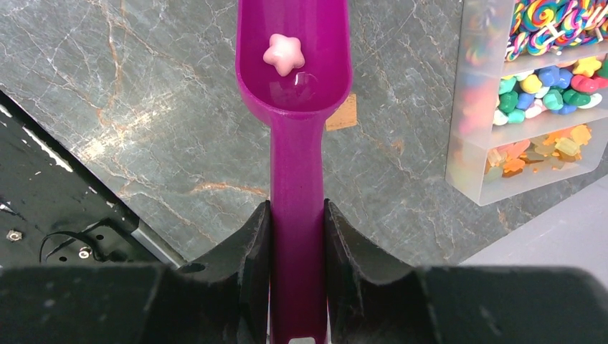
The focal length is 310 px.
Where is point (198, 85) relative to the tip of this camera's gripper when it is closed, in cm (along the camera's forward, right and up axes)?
(11.2, -8.6, 9.1)

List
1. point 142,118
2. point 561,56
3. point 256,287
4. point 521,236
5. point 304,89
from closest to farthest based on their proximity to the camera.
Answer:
1. point 256,287
2. point 304,89
3. point 142,118
4. point 561,56
5. point 521,236

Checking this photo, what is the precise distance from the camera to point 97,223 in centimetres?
28.9

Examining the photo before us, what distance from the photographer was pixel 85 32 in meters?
0.223

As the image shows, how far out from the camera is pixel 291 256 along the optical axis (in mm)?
120

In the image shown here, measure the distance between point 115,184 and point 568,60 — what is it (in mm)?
449

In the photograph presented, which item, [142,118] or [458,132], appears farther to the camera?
[458,132]

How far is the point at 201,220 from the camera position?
12.65 inches

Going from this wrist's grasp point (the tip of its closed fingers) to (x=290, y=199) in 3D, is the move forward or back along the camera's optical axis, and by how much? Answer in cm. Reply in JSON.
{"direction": "back", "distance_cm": 2.3}

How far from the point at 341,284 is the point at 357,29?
256mm

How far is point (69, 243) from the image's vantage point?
0.285m

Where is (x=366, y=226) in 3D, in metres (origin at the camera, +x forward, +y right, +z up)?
(0.390, 0.081, -0.067)

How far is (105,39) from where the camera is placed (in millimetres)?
229

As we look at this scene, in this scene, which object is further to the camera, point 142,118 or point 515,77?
point 515,77

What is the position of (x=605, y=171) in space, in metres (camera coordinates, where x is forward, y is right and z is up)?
(0.479, 0.472, 0.002)

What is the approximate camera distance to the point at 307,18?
17.6 cm

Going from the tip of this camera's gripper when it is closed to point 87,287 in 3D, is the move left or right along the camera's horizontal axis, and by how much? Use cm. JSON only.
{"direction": "left", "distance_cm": 2.1}

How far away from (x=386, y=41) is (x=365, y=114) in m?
0.071

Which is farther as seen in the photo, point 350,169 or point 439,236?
point 439,236

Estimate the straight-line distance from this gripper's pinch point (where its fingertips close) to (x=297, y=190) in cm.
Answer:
2.3

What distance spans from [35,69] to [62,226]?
0.458 feet

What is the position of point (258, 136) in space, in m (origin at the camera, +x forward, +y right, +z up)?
(0.296, -0.042, 0.035)

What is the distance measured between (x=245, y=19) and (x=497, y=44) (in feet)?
0.750

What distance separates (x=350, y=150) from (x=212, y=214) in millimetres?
160

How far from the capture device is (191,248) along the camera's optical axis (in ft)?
1.092

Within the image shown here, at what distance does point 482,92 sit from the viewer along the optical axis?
0.974 feet

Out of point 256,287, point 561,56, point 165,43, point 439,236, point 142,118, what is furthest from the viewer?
point 439,236
